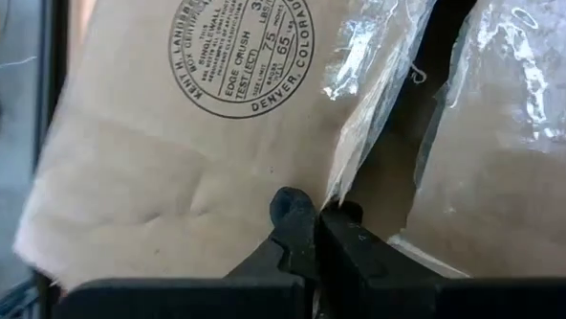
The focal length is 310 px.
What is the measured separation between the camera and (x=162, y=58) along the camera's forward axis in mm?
149

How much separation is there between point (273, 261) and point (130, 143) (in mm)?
116

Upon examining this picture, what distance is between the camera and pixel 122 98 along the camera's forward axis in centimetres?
15.2

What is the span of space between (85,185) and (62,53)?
7.64 inches

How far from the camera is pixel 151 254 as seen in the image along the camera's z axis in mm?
142

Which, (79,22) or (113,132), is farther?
(79,22)

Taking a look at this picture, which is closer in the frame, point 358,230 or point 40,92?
point 358,230

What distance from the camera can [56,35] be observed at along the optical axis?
278 millimetres

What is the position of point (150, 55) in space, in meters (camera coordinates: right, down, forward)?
(-0.065, -0.051, 0.150)

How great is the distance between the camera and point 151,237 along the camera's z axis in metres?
0.144

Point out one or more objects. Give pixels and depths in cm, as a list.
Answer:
- round printed stamp (245, 50): 13.5 cm

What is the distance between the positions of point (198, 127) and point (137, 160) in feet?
0.114

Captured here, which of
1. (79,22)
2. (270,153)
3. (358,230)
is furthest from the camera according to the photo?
(79,22)

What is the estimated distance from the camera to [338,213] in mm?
92

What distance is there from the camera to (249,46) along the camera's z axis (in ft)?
0.442

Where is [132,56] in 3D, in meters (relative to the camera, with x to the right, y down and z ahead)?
(-0.074, -0.051, 0.152)

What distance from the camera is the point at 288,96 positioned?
129mm
